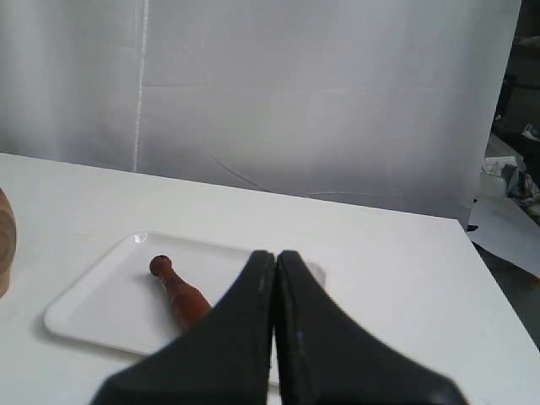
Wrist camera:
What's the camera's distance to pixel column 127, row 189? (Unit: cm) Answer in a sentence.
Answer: Pixel column 127, row 189 appears at a camera distance of 68.6 cm.
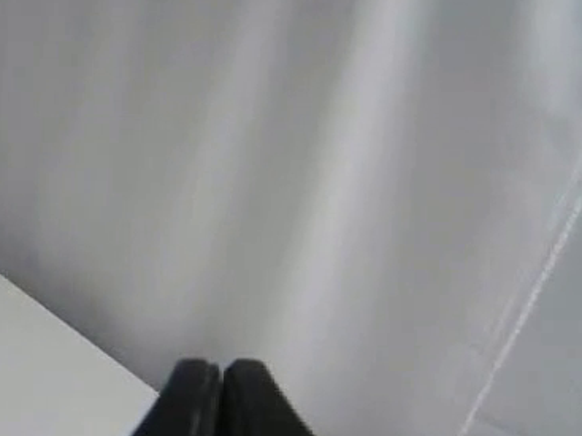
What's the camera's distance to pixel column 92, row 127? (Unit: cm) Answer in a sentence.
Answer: Pixel column 92, row 127 appears at a camera distance of 103.0 cm.
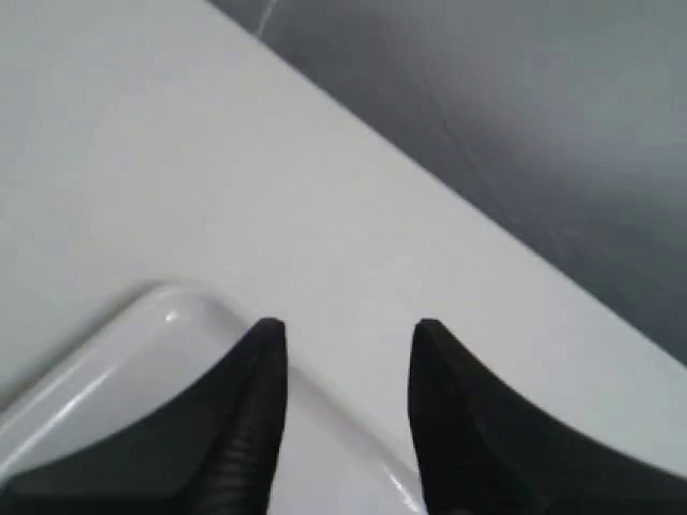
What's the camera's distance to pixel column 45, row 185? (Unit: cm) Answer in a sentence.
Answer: Pixel column 45, row 185 appears at a camera distance of 29.0 cm.
